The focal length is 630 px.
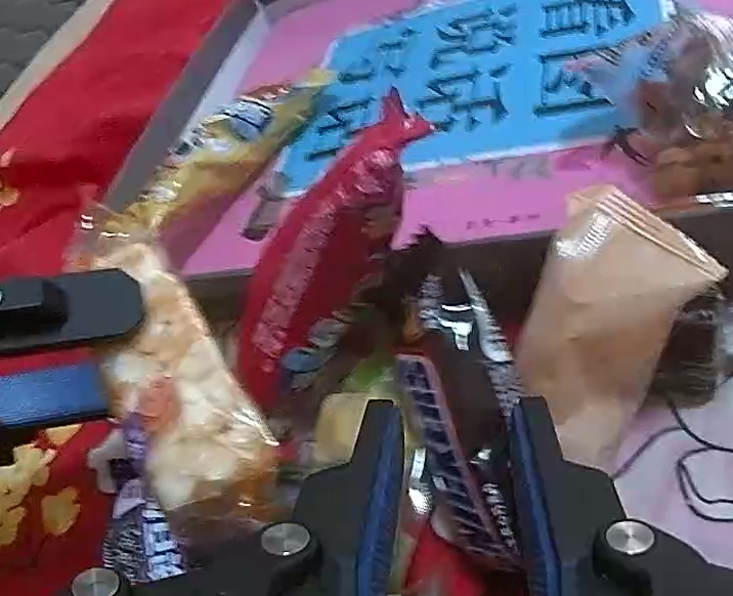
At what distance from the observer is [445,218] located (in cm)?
20.5

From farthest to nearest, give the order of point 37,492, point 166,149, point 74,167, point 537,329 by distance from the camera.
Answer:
point 74,167
point 166,149
point 37,492
point 537,329

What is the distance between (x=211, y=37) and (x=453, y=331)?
28.0cm

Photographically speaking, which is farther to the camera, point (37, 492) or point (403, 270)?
point (37, 492)

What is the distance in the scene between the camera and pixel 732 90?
0.132 m

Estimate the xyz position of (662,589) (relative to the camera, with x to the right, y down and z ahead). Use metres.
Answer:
(0.034, 0.036, 0.063)

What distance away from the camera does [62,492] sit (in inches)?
8.85

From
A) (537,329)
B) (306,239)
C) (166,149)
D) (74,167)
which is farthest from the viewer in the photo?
(74,167)

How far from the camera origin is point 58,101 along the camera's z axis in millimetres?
463

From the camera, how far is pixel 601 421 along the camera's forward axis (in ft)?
0.420

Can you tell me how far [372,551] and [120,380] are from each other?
0.086 m

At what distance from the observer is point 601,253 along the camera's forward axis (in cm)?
11.7

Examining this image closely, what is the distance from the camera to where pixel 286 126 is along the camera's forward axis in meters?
0.270

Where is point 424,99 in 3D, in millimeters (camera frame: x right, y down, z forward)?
(22, -80, 244)

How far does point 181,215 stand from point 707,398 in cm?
20.2

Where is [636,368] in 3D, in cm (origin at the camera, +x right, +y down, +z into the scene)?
(5.5, 1.5, 12.1)

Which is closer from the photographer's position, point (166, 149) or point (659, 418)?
point (659, 418)

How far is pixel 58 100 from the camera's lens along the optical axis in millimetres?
463

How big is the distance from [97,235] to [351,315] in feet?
0.252

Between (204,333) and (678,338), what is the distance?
0.363ft

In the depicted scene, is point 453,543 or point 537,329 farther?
point 453,543

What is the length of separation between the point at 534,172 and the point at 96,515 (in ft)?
0.658

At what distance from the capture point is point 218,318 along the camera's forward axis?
0.227 meters
